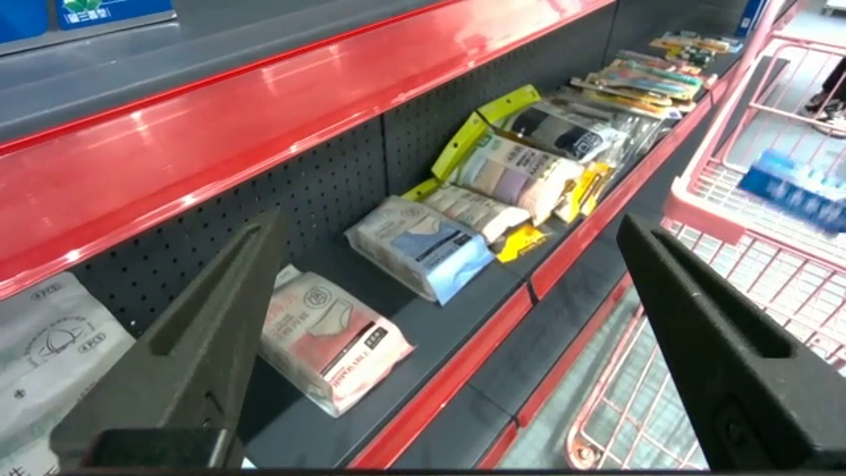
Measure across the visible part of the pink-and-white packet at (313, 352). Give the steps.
True size: about 12.5 cm
Edges: (289, 382), (358, 300)
Apparent size = sqrt((358 - 289)^2 + (382 - 300)^2) = 107 px
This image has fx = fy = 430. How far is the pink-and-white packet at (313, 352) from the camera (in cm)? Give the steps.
Depth = focal length * true size / apparent size = 430 * 12.5 / 107 = 50.2 cm
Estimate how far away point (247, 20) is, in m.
0.19
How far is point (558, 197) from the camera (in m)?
0.70
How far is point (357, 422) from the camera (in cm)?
48.1
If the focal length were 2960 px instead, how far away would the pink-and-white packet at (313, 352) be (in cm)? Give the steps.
Depth = focal length * true size / apparent size = 2960 * 12.5 / 107 = 345.8 cm
